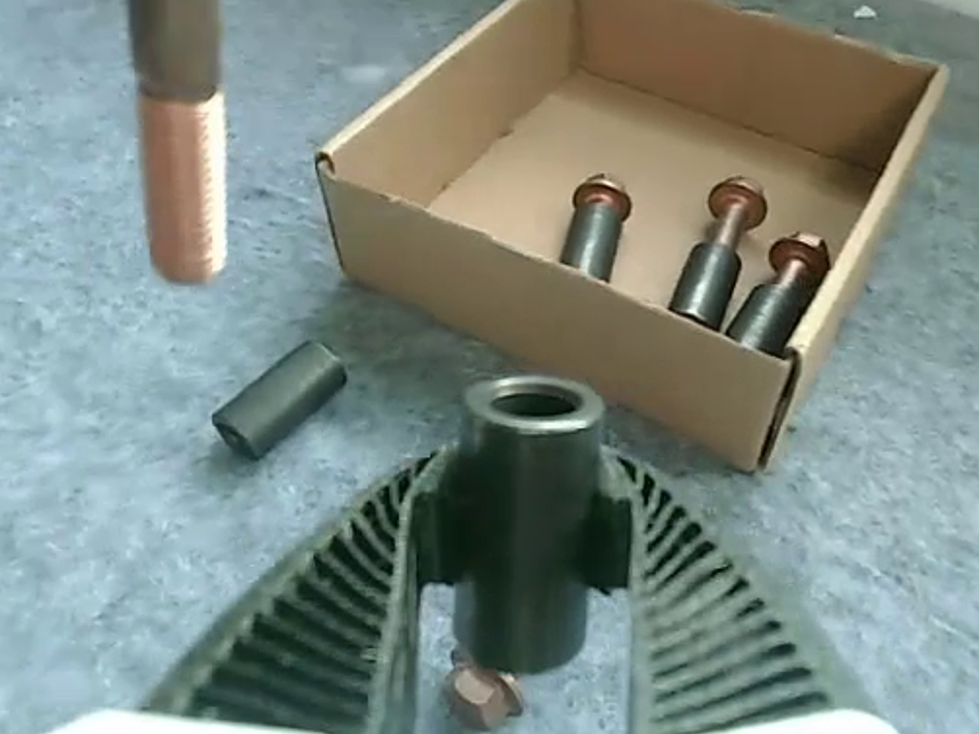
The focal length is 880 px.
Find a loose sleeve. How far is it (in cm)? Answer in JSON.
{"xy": [279, 400], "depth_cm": 24.3}
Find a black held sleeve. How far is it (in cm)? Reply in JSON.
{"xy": [526, 516], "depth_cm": 11.3}
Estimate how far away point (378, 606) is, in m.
0.093
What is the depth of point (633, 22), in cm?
35.3
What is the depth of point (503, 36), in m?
0.321
